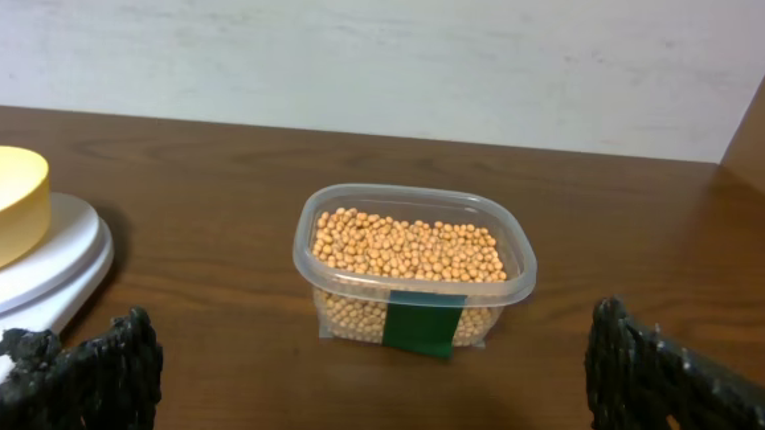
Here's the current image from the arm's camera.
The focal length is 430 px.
Swinging the camera to the right, is the scale at 29,297 lost from view earlier or later than the middle of the current shot? Answer in JSON.
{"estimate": "earlier"}
If you stood in front of the camera looking at it, would the scale at 29,297 be on your right? Answer in JSON.
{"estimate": "yes"}
